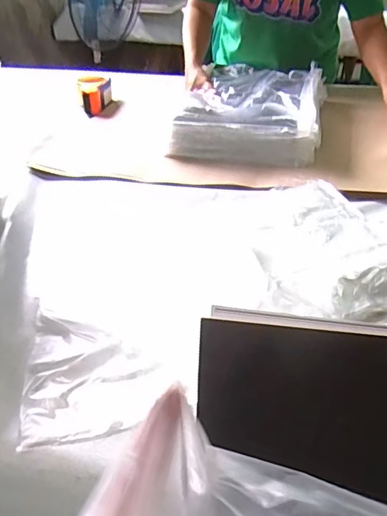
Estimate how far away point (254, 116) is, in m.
1.002
